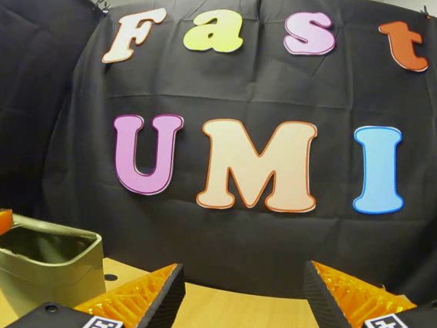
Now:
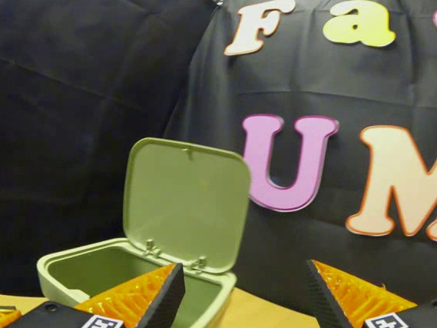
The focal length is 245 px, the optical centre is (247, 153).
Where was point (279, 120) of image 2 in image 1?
[140, 119]
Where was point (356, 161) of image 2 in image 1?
[201, 149]
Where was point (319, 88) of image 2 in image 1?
[172, 91]
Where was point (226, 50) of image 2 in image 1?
[104, 58]
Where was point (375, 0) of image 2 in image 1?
[235, 9]
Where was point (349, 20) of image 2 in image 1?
[207, 29]
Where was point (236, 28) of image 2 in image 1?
[114, 37]
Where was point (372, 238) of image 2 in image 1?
[220, 211]
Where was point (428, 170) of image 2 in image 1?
[259, 153]
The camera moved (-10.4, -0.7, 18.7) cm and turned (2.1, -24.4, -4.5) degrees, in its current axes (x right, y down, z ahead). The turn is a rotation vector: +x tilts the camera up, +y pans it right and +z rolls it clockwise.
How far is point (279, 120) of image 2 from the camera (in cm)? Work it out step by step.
Same point in image 1: (140, 119)
Lens distortion: too large to triangulate
Estimated depth ≈ 76.0 cm
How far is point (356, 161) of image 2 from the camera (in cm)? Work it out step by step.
Same point in image 1: (201, 149)
Lens distortion: too large to triangulate
Estimated depth ≈ 60.7 cm
